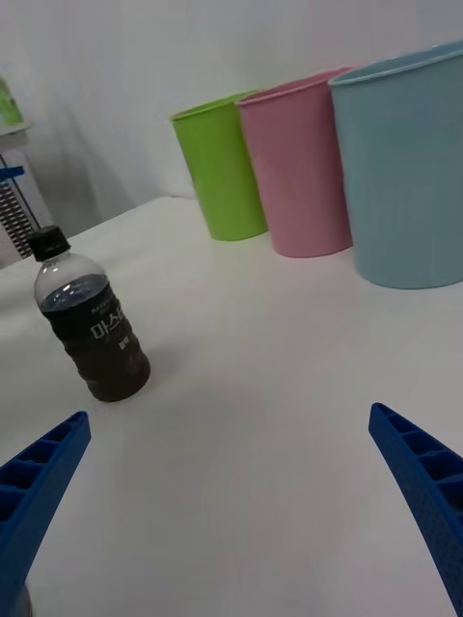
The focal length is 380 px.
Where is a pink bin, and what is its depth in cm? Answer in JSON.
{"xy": [300, 165], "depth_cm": 48.9}
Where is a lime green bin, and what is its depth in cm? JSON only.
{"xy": [225, 165], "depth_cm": 62.0}
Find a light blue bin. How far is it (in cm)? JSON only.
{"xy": [410, 165], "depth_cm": 35.8}
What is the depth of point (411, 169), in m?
0.359
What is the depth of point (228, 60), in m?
0.699
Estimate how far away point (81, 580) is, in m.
0.250
